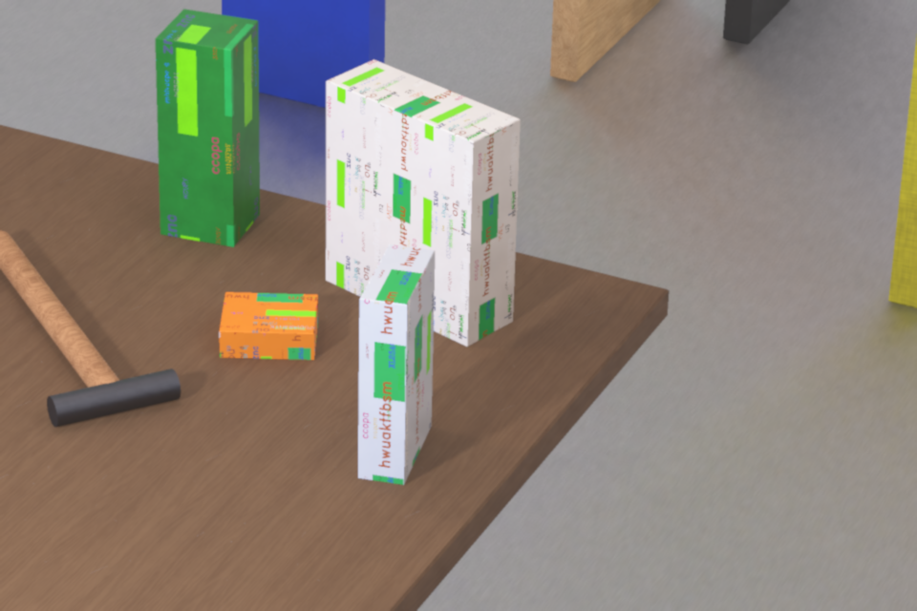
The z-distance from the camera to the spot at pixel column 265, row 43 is 5.2 meters.
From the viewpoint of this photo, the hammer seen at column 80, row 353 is 2.7 meters away.
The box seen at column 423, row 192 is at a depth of 2.7 meters.
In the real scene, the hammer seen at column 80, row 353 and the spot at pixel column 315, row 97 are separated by 2.5 meters, point to point.
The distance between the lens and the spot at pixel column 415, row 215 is 2.7 meters.
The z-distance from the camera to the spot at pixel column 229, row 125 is 2.8 meters.
